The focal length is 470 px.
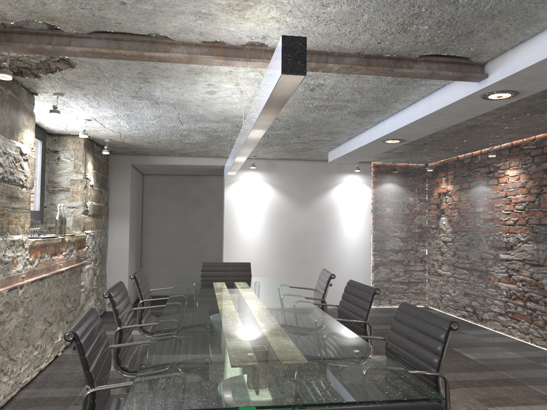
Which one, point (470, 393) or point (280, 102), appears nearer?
point (280, 102)

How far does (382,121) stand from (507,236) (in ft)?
4.73

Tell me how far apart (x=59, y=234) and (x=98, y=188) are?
4.78 ft

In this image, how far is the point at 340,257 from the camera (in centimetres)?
694

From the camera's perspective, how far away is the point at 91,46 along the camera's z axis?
2.42m

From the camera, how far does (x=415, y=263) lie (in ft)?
18.2

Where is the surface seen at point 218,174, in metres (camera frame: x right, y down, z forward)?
(-0.94, -0.51, 8.02)

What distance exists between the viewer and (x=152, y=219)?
7.88 meters

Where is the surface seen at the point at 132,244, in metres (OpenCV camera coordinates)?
(-2.03, 0.57, 6.80)

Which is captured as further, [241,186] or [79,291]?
[241,186]

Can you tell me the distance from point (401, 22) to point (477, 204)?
2.63 metres

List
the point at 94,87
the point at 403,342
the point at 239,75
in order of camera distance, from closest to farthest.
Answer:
the point at 403,342, the point at 239,75, the point at 94,87

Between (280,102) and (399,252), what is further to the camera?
(399,252)

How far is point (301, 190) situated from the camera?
22.6 ft

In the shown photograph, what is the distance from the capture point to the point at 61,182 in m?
5.10

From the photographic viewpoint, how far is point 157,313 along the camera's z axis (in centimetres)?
634

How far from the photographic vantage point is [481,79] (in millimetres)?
2745

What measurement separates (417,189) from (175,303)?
357 cm

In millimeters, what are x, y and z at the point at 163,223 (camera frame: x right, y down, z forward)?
(-1831, 316, 7901)

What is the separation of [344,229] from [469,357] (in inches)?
114

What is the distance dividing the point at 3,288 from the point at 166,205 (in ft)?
16.5

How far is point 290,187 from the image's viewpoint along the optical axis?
6.87m

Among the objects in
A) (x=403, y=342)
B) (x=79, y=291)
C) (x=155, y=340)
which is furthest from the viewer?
(x=79, y=291)
